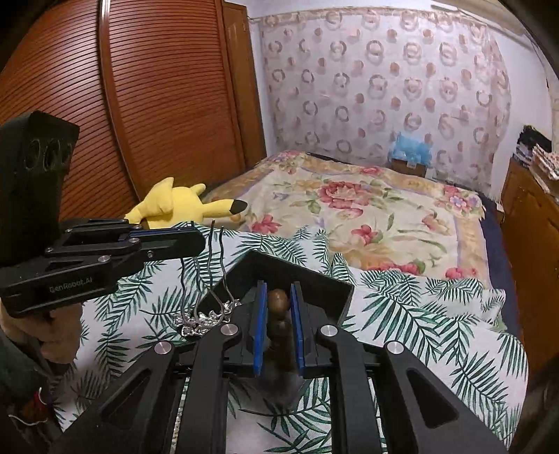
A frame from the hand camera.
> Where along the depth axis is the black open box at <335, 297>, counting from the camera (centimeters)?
20.7cm.
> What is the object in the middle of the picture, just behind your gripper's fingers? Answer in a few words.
A black open box
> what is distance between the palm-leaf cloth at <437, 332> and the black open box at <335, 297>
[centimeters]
13.8cm.
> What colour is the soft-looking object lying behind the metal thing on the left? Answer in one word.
Yellow
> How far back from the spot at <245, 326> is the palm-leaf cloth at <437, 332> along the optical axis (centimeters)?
9.8cm.
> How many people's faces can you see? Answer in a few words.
None at all
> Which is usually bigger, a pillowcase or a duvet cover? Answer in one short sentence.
A duvet cover is usually bigger than a pillowcase.
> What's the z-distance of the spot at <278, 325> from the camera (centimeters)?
12.1cm.
